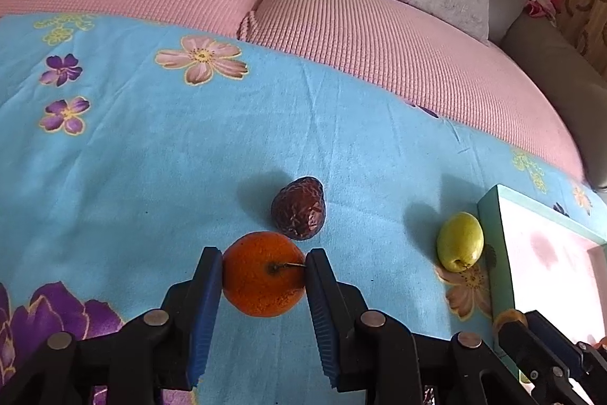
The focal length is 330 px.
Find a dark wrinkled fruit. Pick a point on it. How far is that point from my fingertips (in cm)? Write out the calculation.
Where the fingertips would meet: pixel (259, 256), depth: about 13.1 cm
Dark wrinkled fruit: pixel (300, 204), depth: about 19.2 cm
Forward = object depth - fingertip depth = 19.2 - 13.1 = 6.1 cm
Right of the fingertips: about 2.4 cm
Down from the fingertips: about -1.5 cm
Distance = sqrt(forward^2 + right^2 + down^2) = sqrt(6.1^2 + 2.4^2 + (-1.5)^2) = 6.7 cm
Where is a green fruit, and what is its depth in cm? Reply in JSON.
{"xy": [459, 238], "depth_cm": 20.4}
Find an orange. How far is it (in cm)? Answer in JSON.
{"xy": [258, 281], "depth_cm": 11.2}
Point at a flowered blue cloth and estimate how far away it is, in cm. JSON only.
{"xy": [61, 178], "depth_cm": 18.7}
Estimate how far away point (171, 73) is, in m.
0.275
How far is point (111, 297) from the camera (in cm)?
15.2
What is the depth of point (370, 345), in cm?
6.7
